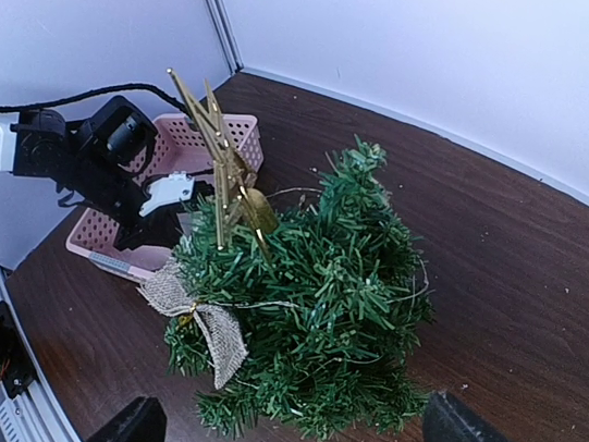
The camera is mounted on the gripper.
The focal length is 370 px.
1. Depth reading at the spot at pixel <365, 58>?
Its depth is about 0.601 m.
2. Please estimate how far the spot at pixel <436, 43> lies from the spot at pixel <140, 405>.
Close to 0.573 m.
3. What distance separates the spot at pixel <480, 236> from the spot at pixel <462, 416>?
Around 0.432 m.
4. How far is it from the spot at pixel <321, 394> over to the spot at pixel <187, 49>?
~0.787 m
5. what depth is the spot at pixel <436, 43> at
Around 0.487 m.
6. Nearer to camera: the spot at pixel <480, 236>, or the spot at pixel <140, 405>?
Pretty sure it's the spot at pixel <140, 405>.
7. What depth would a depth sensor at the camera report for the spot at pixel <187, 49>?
0.753 m from the camera.
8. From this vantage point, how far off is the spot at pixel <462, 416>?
Roughly 0.075 m.
